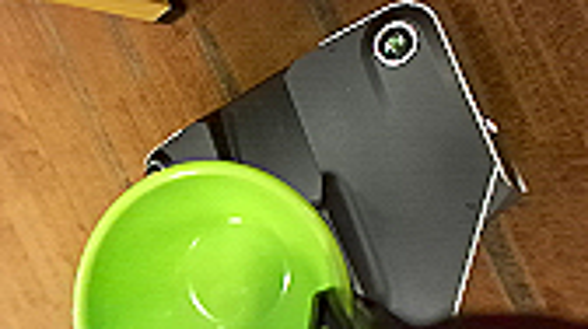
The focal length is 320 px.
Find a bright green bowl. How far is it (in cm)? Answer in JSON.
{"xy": [204, 250], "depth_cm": 17.4}
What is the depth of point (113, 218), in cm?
15.0
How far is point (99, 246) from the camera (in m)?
0.149
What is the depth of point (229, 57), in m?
0.854
